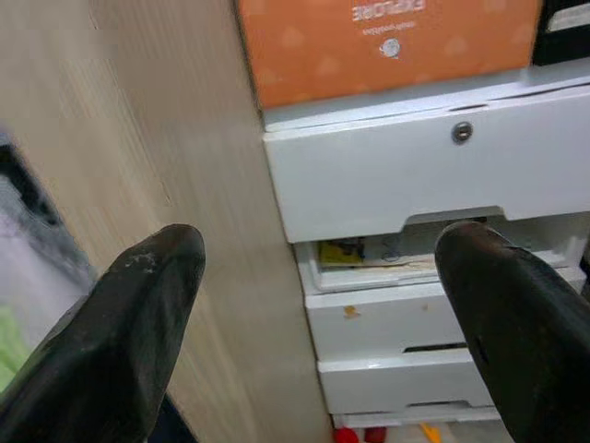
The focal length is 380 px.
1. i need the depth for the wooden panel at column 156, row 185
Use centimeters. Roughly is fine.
15 cm, roughly.
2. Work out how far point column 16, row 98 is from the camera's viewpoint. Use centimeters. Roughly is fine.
The camera is 12 cm from point column 16, row 98.
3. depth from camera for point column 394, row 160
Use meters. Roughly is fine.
Looks like 0.42 m.
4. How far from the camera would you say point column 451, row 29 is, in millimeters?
It's roughly 357 mm from the lens.
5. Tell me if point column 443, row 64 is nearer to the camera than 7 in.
nope
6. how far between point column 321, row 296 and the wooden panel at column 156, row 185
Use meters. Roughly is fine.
Roughly 0.45 m.
